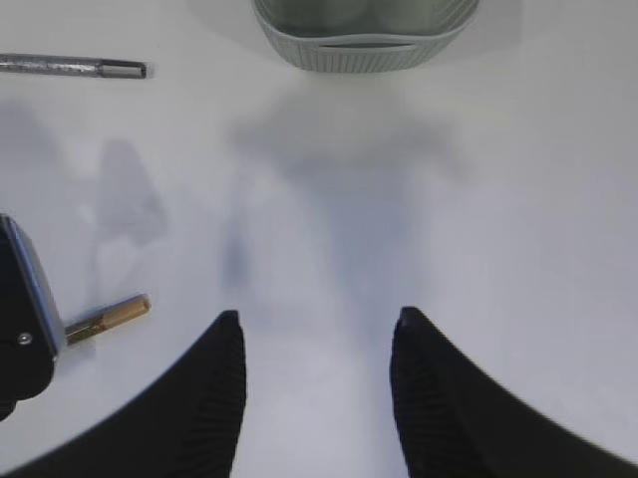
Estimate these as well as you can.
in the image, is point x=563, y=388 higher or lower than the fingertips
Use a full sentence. Point x=563, y=388 is lower in the image.
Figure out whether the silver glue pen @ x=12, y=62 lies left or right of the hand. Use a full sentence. The silver glue pen @ x=12, y=62 lies to the gripper's left.
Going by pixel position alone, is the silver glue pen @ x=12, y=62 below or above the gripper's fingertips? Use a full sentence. In the picture, the silver glue pen @ x=12, y=62 is above the gripper's fingertips.
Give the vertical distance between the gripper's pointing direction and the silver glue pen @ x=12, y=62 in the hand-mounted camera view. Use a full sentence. In the wrist camera image, the vertical offset of the silver glue pen @ x=12, y=62 from the gripper's pointing line is 2.6 centimetres up.
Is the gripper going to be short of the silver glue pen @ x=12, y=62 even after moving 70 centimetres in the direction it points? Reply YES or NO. NO
